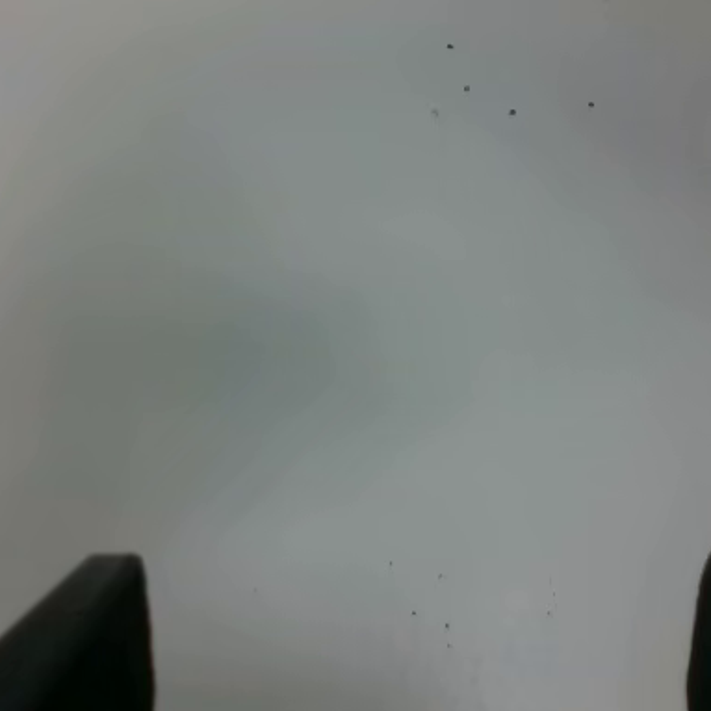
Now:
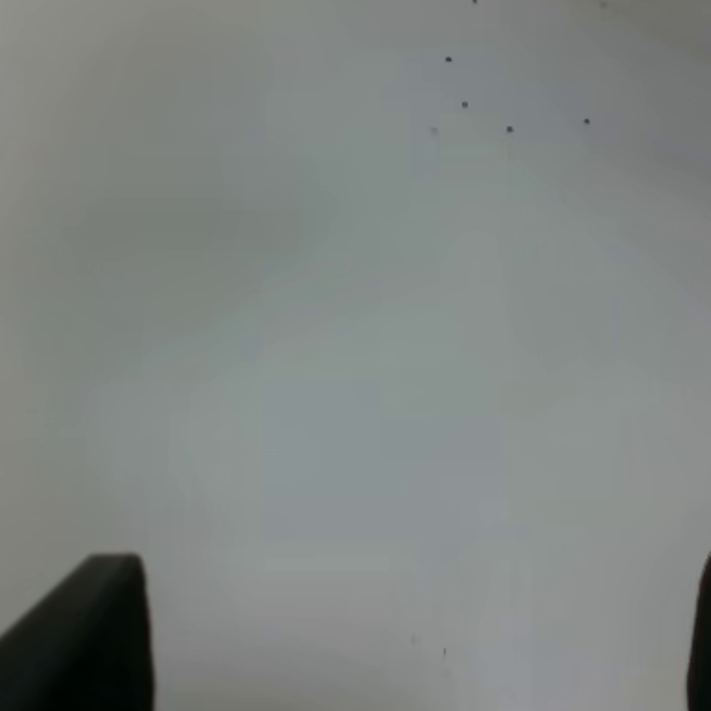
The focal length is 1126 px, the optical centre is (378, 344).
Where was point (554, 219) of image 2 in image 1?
[560, 197]
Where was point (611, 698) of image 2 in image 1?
[630, 677]
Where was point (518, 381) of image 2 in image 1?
[525, 353]
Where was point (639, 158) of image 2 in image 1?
[647, 139]
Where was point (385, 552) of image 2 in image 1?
[384, 524]
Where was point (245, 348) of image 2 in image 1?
[239, 320]
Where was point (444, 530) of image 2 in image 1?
[448, 502]
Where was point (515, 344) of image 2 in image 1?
[521, 317]
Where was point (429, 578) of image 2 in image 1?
[432, 551]
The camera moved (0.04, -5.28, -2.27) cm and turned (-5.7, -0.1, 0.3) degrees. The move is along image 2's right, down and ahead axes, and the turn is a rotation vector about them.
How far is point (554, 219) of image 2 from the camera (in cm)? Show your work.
Same point in image 1: (560, 197)
Lens distortion: small
Without the rotation = (560, 197) rotated by (5.7, 0.1, -0.3) degrees = (564, 80)
Disparity in y = 80 − 219 = -139 px
Pixels from centre = 80 − 344 = -264 px
Depth = (focal length × move down − pixels from centre × move ahead) ÷ disparity = (1126 × (-5.28) − (-264) × (-2.27)) ÷ (-139) = (-5945.28 − 599.28) ÷ (-139) = -6544.56 ÷ (-139) = 47.1 cm
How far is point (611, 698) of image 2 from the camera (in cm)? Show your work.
Same point in image 1: (630, 677)
Lens distortion: small
Without the rotation = (630, 677) rotated by (5.7, 0.1, -0.3) degrees = (627, 557)
Disparity in y = 557 − 698 = -141 px
Pixels from centre = 557 − 344 = 213 px
Depth = (focal length × move down − pixels from centre × move ahead) ÷ disparity = (1126 × (-5.28) − 213 × (-2.27)) ÷ (-141) = (-5945.28 − (-483.51)) ÷ (-141) = -5461.77 ÷ (-141) = 38.7 cm
